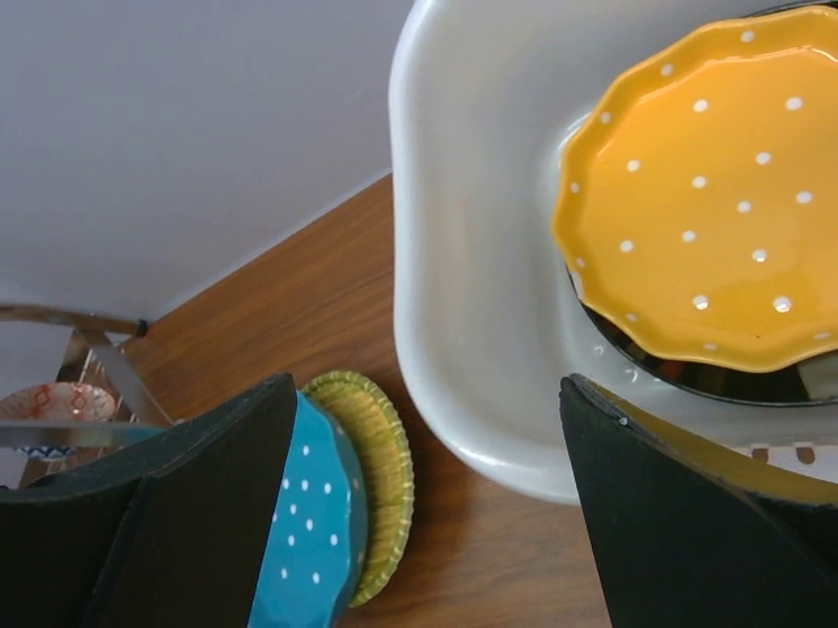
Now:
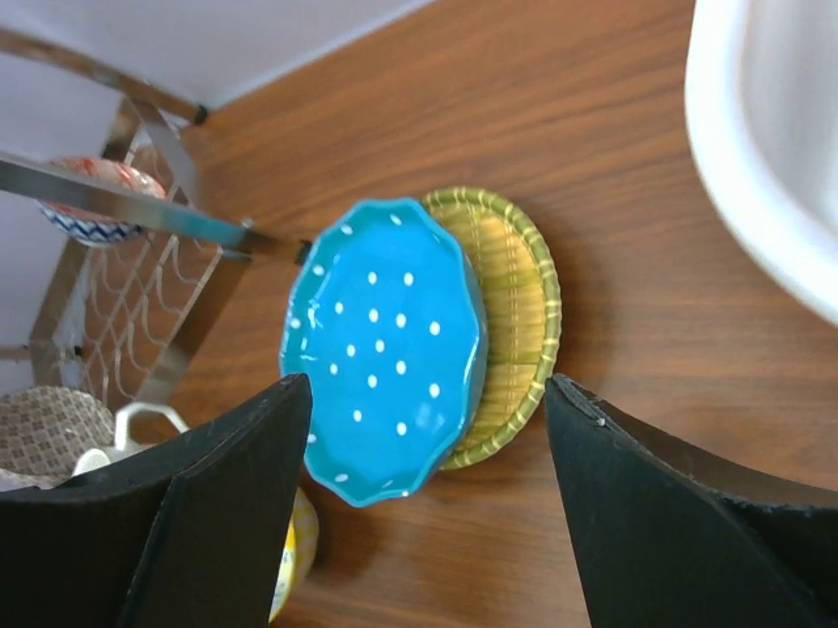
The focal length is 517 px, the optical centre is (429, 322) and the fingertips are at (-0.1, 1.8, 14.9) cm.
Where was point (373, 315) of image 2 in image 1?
[286, 484]
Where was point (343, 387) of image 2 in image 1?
[272, 548]
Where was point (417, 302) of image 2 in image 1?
[313, 469]
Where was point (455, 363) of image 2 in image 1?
[343, 515]
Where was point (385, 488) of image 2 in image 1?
out of view
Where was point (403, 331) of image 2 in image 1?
[307, 494]
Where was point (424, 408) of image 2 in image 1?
[329, 556]
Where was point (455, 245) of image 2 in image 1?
[327, 424]
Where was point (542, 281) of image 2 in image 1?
[395, 438]
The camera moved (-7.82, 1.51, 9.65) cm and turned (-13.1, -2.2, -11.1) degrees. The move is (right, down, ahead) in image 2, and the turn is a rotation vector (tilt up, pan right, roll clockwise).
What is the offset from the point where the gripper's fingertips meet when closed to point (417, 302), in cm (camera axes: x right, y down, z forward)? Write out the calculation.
Same point in image 1: (313, 469)
Lens distortion: small
Without the rotation = (313, 469) rotated by (13.1, 2.2, 11.1) degrees = (323, 325)
Shift in x = 323 − 417 = -94 px
Pixels from centre = 323 − 429 = -106 px
Depth = (focal length × move right − pixels from centre × move ahead) ÷ shift = (517 × (-7.82) − (-106) × 9.65) ÷ (-94) = (-4042.94 − (-1022.9)) ÷ (-94) = -3020.04 ÷ (-94) = 32.1 cm
Right of the camera = (x − centre x) × depth ÷ focal length = (417 − 429) × 32.1 ÷ 517 = -0.7 cm
Down from the camera = (y − centre y) × depth ÷ focal length = (302 − 322) × 32.1 ÷ 517 = -1.2 cm
Offset = (right, down, depth) − fingertips = (-0.7, -1.2, 32.1) − (-0.1, 1.8, 14.9) = (-0.6, -3.0, 17.2) cm
Would closing now pinch that exact spot? no
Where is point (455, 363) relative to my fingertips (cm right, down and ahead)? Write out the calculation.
Same point in image 1: (343, 515)
Lens distortion: small
Without the rotation = (343, 515) rotated by (13.1, 2.2, 11.1) degrees = (345, 372)
Shift in x = 345 − 455 = -110 px
Pixels from centre = 345 − 429 = -84 px
Depth = (focal length × move right − pixels from centre × move ahead) ÷ shift = (517 × (-7.82) − (-84) × 9.65) ÷ (-110) = (-4042.94 − (-810.6)) ÷ (-110) = -3232.34 ÷ (-110) = 29.4 cm
Right of the camera = (x − centre x) × depth ÷ focal length = (455 − 429) × 29.4 ÷ 517 = 1.5 cm
Down from the camera = (y − centre y) × depth ÷ focal length = (363 − 322) × 29.4 ÷ 517 = 2.3 cm
Offset = (right, down, depth) − fingertips = (1.5, 2.3, 29.4) − (-0.1, 1.8, 14.9) = (1.6, 0.5, 14.5) cm
Would closing now pinch that exact spot? no
